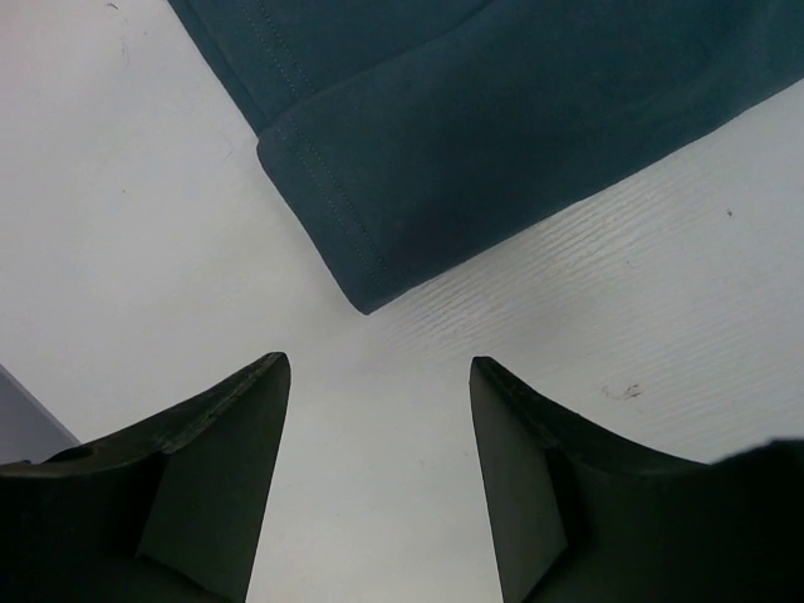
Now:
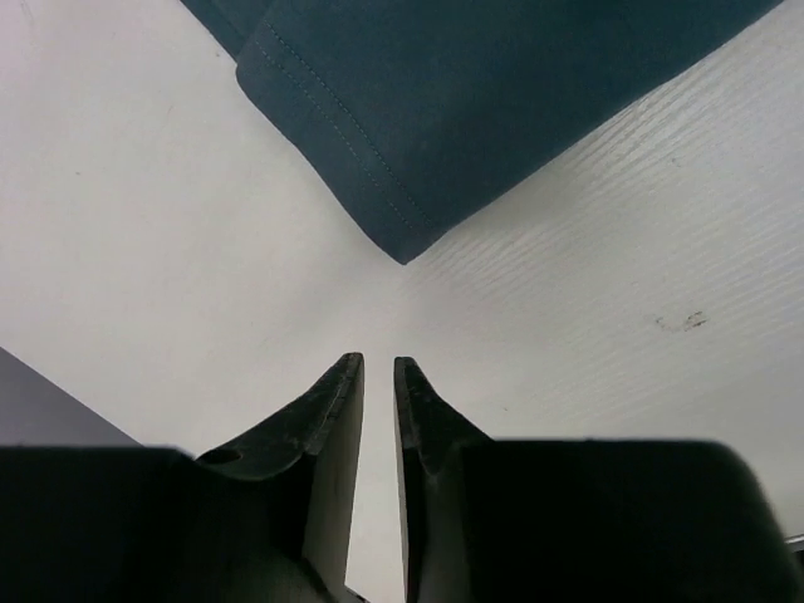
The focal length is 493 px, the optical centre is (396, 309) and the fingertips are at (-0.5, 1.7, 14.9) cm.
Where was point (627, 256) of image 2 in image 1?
[586, 332]
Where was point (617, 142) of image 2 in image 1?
[589, 242]
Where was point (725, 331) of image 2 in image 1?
[655, 403]
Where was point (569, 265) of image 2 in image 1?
[538, 333]
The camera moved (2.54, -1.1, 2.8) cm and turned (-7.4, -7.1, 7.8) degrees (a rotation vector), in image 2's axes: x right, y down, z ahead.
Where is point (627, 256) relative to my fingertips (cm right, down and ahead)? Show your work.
In image 1: (586, 332)
Lens distortion: small
Corrected for the turn = (586, 332) rotated by (7.4, 7.1, -7.8) degrees = (658, 236)
Parallax in x = 658 − 627 = 31 px
Pixels from centre = 658 − 396 = 262 px
Depth = (focal length × move right − pixels from centre × move ahead) / parallax = (493 × 2.54 − 262 × 2.8) / 31 = (1252.22 − 733.6) / 31 = 518.62 / 31 = 16.7 cm
Right of the camera = (x − centre x) × depth / focal length = (627 − 396) × 16.7 / 493 = 7.8 cm
Down from the camera = (y − centre y) × depth / focal length = (256 − 309) × 16.7 / 493 = -1.8 cm
Offset = (right, down, depth) − fingertips = (7.8, -1.8, 16.7) − (-0.5, 1.7, 14.9) = (8.3, -3.5, 1.8) cm
Between the fingers? no
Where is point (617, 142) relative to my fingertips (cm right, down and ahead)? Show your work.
In image 1: (589, 242)
Lens distortion: small
Corrected for the turn = (589, 242) rotated by (7.4, 7.1, -7.8) degrees = (654, 137)
Parallax in x = 654 − 617 = 37 px
Pixels from centre = 654 − 396 = 258 px
Depth = (focal length × move right − pixels from centre × move ahead) / parallax = (493 × 2.54 − 258 × 2.8) / 37 = (1252.22 − 722.4) / 37 = 529.82 / 37 = 14.3 cm
Right of the camera = (x − centre x) × depth / focal length = (617 − 396) × 14.3 / 493 = 6.4 cm
Down from the camera = (y − centre y) × depth / focal length = (142 − 309) × 14.3 / 493 = -4.8 cm
Offset = (right, down, depth) − fingertips = (6.4, -4.8, 14.3) − (-0.5, 1.7, 14.9) = (6.9, -6.5, -0.6) cm
Between the fingers? no
